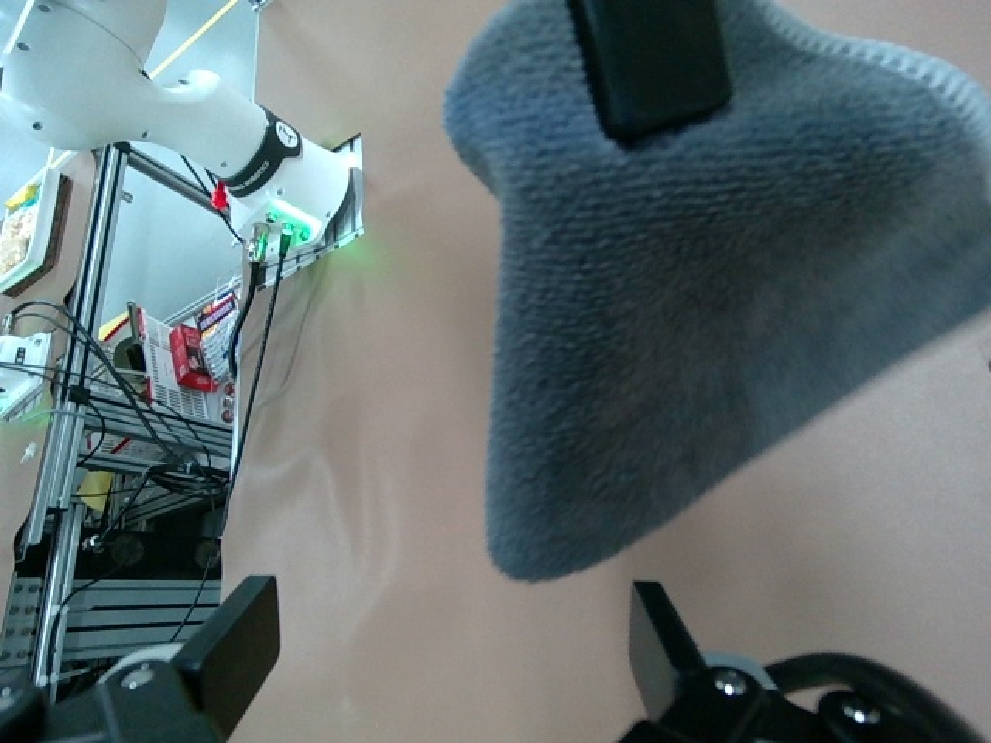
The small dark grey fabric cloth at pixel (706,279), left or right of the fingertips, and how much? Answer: 4.6 cm right
